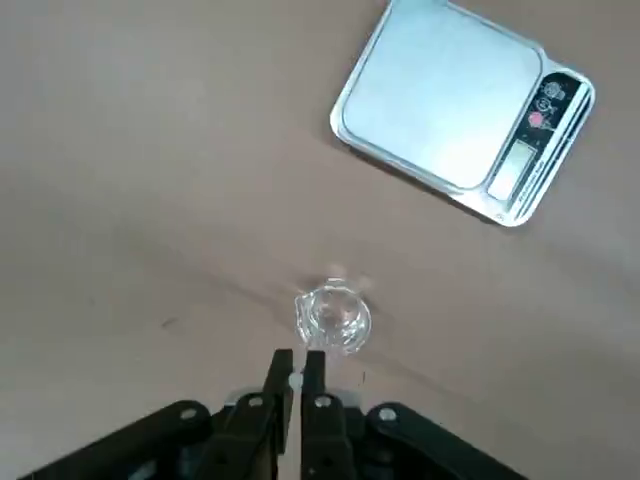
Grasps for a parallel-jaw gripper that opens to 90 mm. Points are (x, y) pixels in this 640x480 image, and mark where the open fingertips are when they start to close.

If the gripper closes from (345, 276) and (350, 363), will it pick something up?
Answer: Yes

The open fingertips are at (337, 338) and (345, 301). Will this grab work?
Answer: No

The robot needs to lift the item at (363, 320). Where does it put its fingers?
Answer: [[333, 359], [350, 280]]

